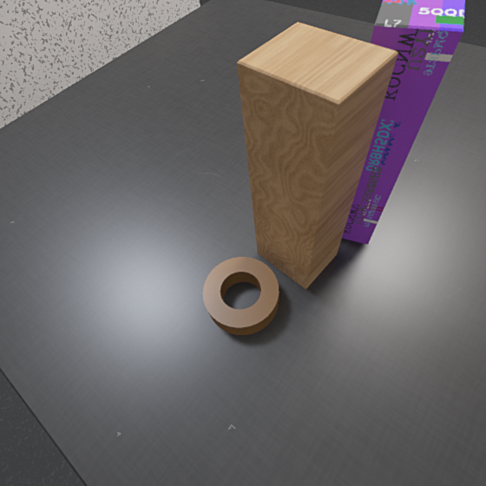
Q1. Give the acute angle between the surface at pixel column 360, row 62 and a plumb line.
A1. 90°

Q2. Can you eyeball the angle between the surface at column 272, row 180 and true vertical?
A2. 0°

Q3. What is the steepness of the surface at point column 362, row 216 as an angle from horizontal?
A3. 90°

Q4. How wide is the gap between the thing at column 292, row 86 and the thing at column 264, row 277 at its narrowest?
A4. 0.011 m

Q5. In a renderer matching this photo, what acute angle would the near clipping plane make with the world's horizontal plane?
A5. 33°

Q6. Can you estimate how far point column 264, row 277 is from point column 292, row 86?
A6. 0.150 m

